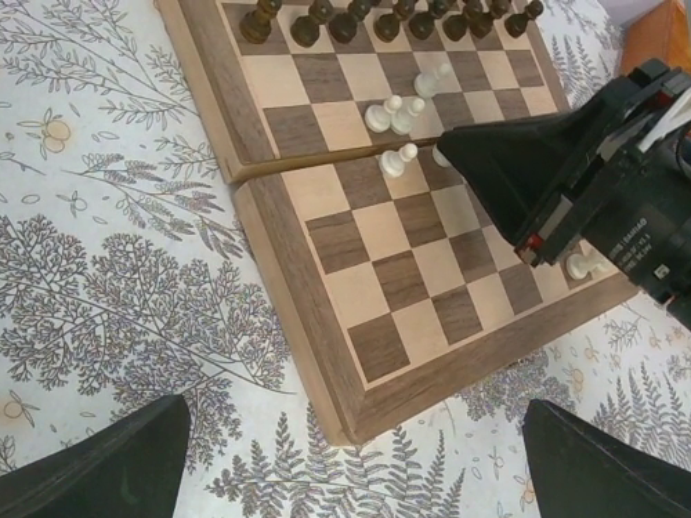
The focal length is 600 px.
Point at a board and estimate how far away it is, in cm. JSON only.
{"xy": [411, 303], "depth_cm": 33.4}
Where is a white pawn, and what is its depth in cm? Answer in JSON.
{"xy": [395, 158], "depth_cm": 34.0}
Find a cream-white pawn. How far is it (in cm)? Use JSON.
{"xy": [411, 109], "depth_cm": 33.9}
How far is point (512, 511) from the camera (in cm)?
37.6
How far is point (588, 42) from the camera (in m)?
0.543
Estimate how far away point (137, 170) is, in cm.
29.1
